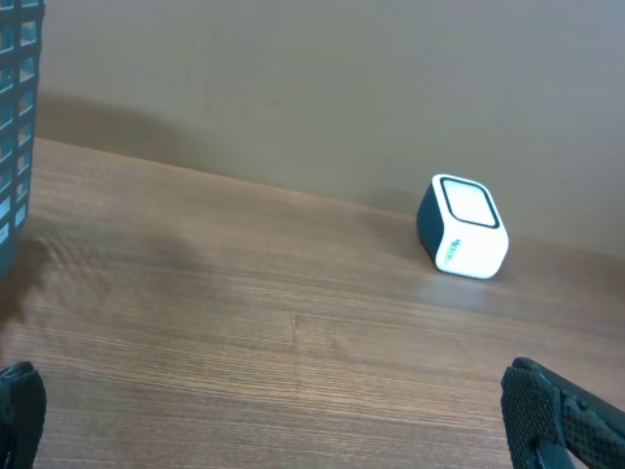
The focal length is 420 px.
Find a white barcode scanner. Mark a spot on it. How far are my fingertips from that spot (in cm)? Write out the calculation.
Where the fingertips would meet: at (279, 385), depth ≈ 9.5 cm
White barcode scanner: at (462, 235), depth ≈ 50.7 cm
Ahead = object depth - fingertip depth = 50.7 - 9.5 = 41.2 cm
Right of the fingertips ≈ 21.6 cm
Down from the fingertips ≈ -3.4 cm
Distance = sqrt(ahead^2 + right^2 + down^2) = sqrt(41.2^2 + 21.6^2 + (-3.4)^2) = 46.6 cm
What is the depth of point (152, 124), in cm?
57.9
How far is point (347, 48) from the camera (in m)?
0.541
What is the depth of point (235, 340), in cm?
34.4
